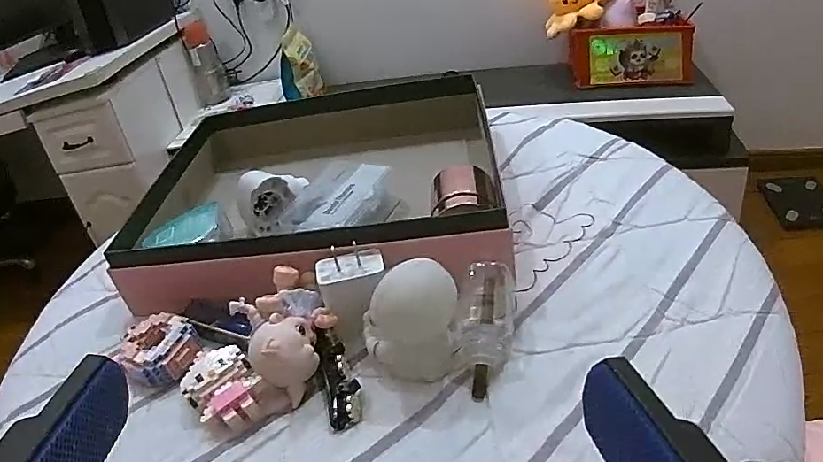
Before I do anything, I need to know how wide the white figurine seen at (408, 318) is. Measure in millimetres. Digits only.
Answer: 45
